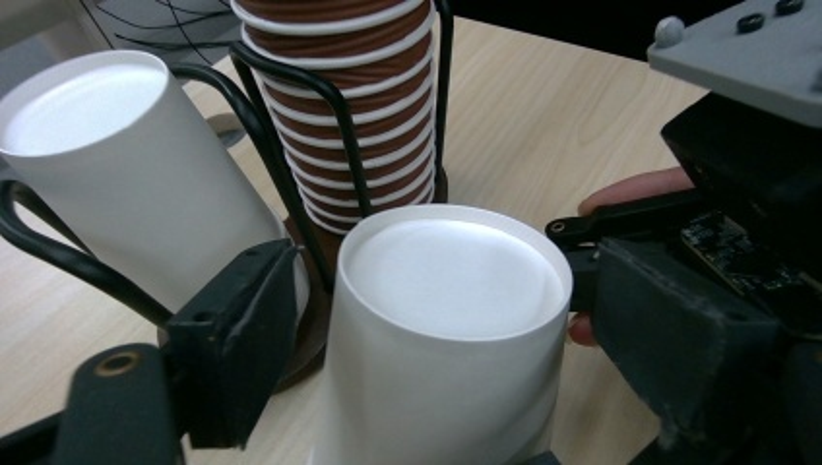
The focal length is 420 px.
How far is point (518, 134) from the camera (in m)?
0.317
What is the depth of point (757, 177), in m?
0.092
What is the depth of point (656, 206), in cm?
14.3
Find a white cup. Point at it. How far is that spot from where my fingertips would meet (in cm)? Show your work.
Where the fingertips would meet: at (446, 261), depth ≈ 11.4 cm
White cup: at (113, 148), depth ≈ 12.1 cm
Forward = object depth − fingertip depth = 12.1 − 11.4 = 0.7 cm
Right of the fingertips ≈ -9.6 cm
Down from the fingertips ≈ -3.2 cm
Distance = √(forward² + right² + down²) = √(0.7² + (-9.6)² + (-3.2)²) = 10.1 cm
